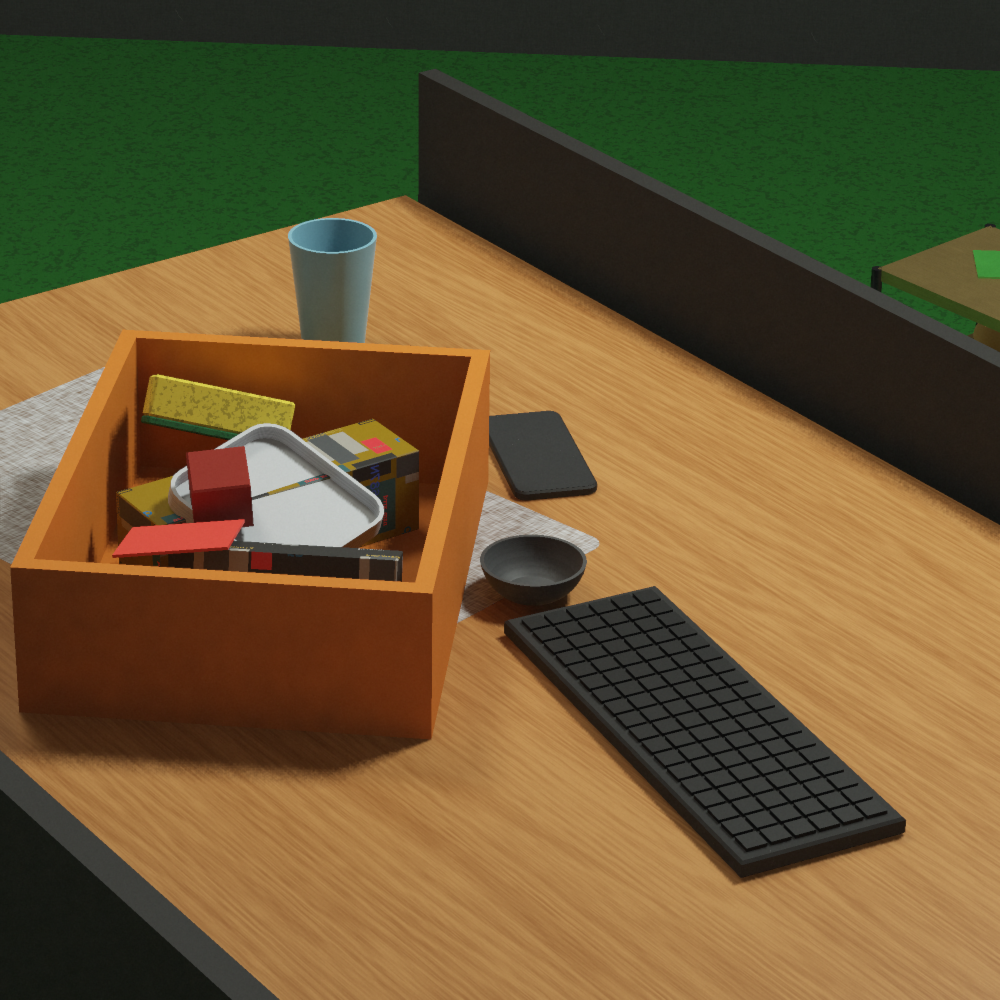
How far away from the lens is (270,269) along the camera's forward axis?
10.184 feet

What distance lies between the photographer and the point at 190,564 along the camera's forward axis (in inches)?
95.11

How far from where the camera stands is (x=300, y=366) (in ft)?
8.804

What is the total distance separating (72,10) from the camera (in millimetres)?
6226

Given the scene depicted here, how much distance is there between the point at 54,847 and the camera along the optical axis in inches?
72.29

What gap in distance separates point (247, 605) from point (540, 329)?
0.725 metres

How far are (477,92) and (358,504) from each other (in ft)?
2.441

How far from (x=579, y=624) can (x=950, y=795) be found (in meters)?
0.329

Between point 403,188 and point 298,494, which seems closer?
point 298,494

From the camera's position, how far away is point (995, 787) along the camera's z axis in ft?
7.662

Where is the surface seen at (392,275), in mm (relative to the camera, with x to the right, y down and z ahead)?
(-100, -209, 3096)

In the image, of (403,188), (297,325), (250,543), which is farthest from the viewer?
(403,188)

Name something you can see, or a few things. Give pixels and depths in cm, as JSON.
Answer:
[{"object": "sponge", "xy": [210, 408], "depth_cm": 259.8}, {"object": "phone", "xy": [539, 456], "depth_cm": 275.7}]

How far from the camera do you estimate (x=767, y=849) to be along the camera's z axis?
223.7cm

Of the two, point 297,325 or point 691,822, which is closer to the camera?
point 691,822

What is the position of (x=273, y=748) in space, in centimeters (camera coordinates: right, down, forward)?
(-16.1, 17.7, 236.6)

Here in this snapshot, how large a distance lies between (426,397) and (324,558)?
31.3 centimetres

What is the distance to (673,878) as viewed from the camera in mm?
2230
